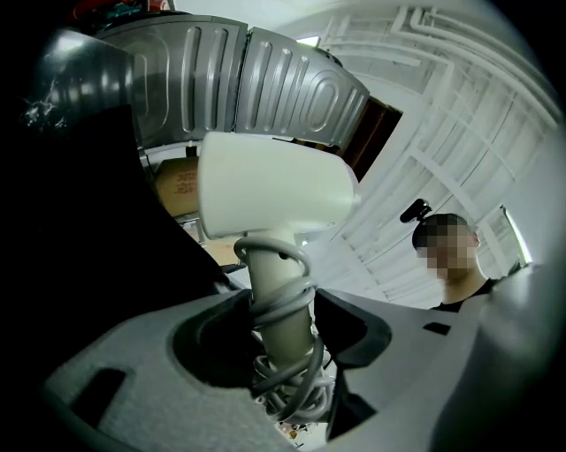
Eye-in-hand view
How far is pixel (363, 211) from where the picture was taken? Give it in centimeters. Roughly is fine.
About 167 cm.
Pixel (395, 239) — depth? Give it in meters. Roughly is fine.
About 1.47 m.
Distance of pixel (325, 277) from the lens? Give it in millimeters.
About 2912 mm.
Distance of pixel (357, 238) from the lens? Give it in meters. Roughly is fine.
About 2.00 m.
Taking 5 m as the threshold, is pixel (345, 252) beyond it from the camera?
Nope.
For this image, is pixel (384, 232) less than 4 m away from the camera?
Yep.
